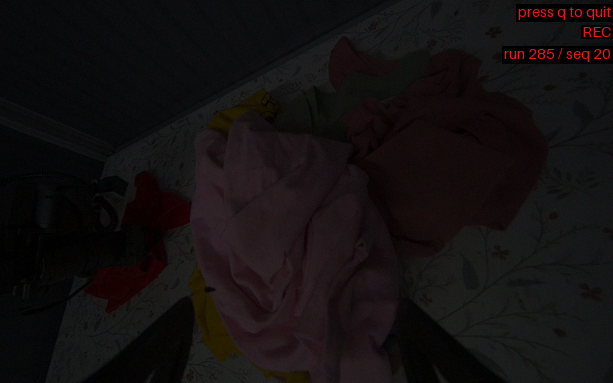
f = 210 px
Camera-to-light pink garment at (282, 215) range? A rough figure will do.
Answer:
0.22 m
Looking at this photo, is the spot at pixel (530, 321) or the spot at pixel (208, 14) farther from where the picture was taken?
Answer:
the spot at pixel (208, 14)
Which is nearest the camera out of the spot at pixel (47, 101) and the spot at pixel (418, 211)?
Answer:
the spot at pixel (418, 211)
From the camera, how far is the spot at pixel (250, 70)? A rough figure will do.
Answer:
0.53 m
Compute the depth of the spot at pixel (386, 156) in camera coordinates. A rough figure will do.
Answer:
0.23 m
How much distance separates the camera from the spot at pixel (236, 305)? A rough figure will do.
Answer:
0.22 m
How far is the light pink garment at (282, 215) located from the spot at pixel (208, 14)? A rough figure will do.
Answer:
0.42 m
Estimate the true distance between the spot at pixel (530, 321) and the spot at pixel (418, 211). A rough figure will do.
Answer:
0.13 m
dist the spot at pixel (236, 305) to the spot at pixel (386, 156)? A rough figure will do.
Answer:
0.21 m
